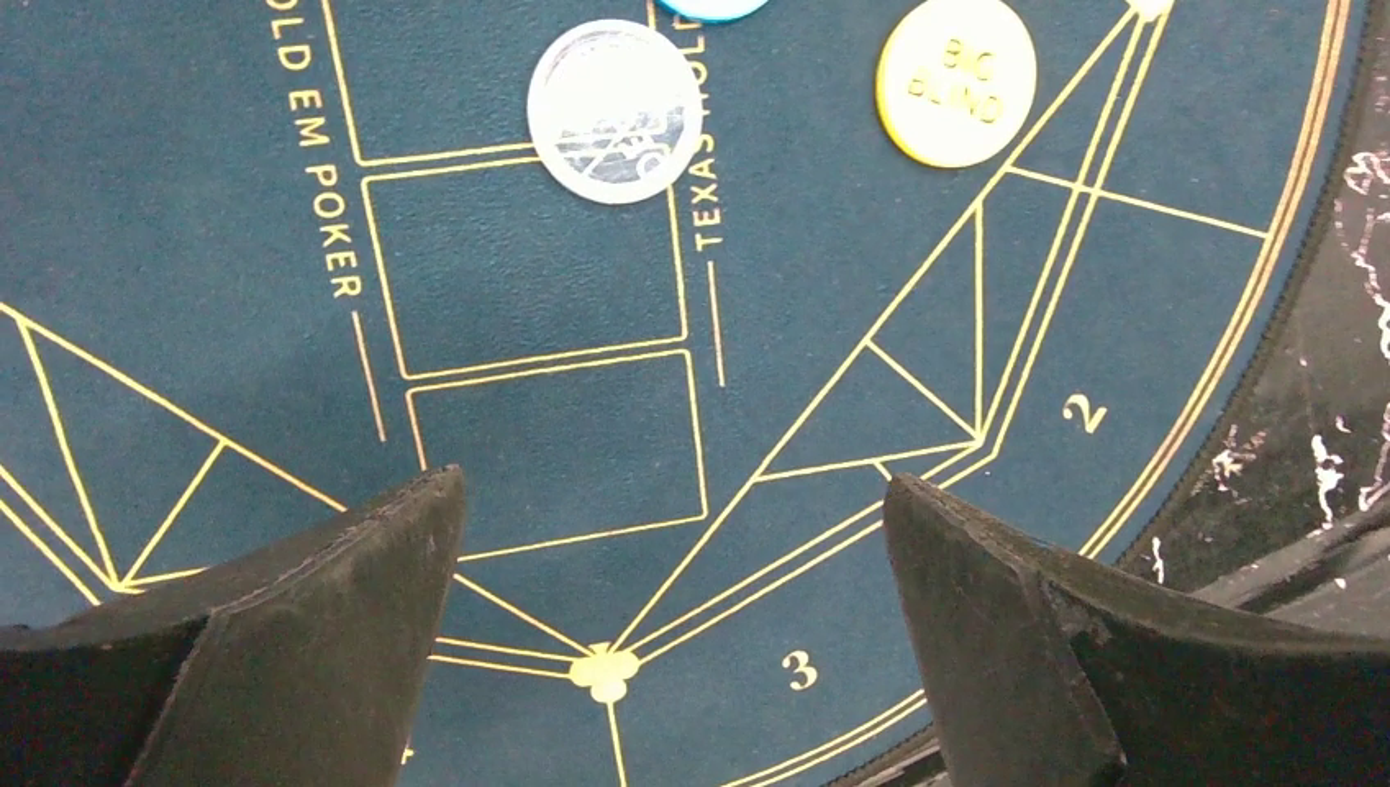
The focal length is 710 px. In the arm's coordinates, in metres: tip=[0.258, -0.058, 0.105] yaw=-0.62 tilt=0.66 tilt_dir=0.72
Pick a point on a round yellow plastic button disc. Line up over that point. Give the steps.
Round yellow plastic button disc: at (958, 66)
Where the gripper would land: (629, 394)
Error right in the picture ≈ 0.102 m
Error up in the picture ≈ 0.102 m
Picture right, in the arm's axes = (cos(yaw), sin(yaw)) = (cos(-0.62), sin(-0.62)) = (0.814, -0.581)
Picture up, in the arm's axes = (-sin(yaw), cos(yaw)) = (0.581, 0.814)
Move = error right × picture right + error up × picture up = 0.102 × (0.814, -0.581) + 0.102 × (0.581, 0.814) = (0.142, 0.024) m
Target = tip + move = (0.258, -0.058) + (0.142, 0.024) = (0.400, -0.034) m
Distance to move = √(0.142² + 0.024²) = 0.144 m
Lined up before moving (within 0.02 m)? 0.144 ≥ 0.02, so no
